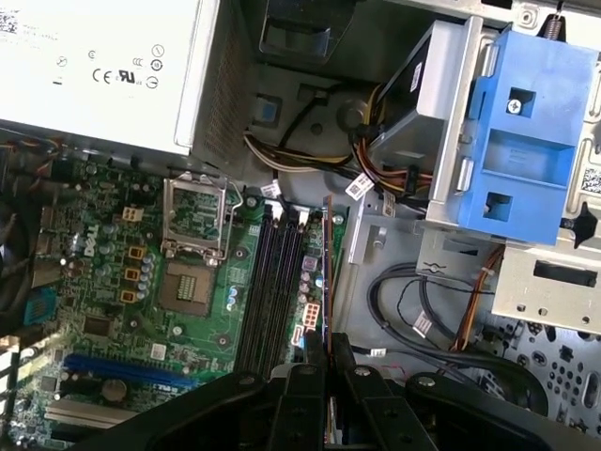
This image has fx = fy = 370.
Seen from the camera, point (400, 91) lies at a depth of 7.8 inches.
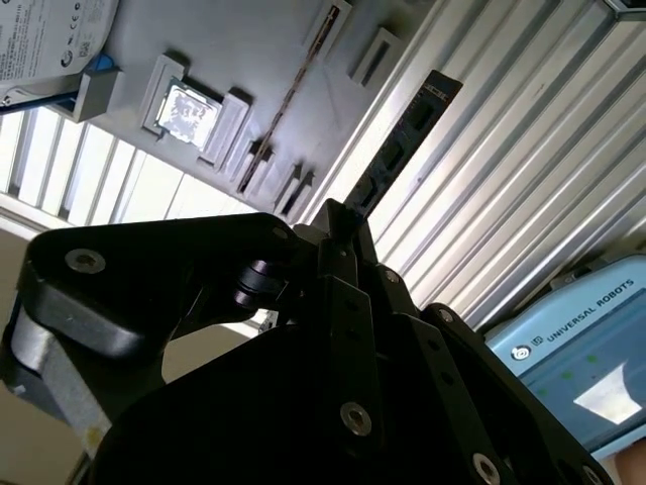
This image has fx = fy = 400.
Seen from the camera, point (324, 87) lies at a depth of 10.9 inches.
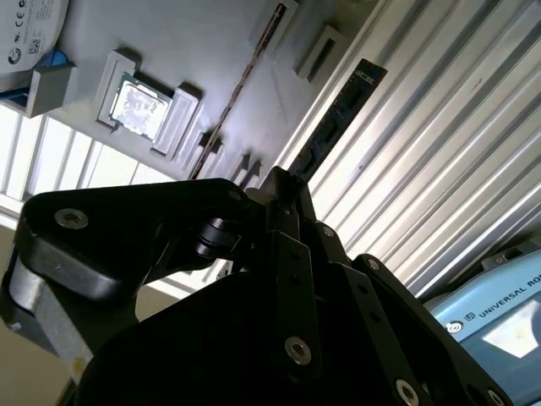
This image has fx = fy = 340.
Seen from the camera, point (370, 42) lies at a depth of 9.1 inches.
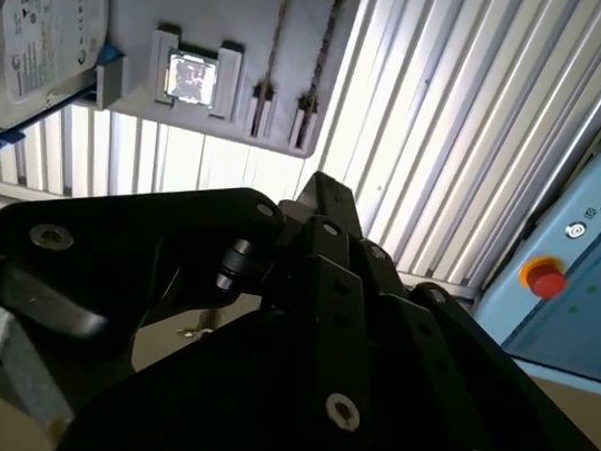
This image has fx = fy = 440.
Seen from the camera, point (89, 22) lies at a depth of 11.3 inches.
